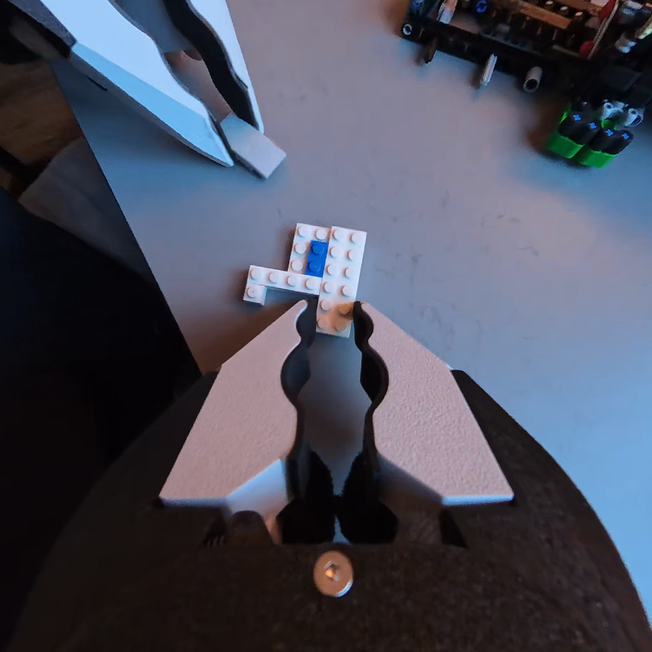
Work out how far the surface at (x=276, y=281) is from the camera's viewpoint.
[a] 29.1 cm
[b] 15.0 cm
b
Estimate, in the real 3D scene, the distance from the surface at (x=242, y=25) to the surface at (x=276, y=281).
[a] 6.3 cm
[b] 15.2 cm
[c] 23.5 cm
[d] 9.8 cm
b
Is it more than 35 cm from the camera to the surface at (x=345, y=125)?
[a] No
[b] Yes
a
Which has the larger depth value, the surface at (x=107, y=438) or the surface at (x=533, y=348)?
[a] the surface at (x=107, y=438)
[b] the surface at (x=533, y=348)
a
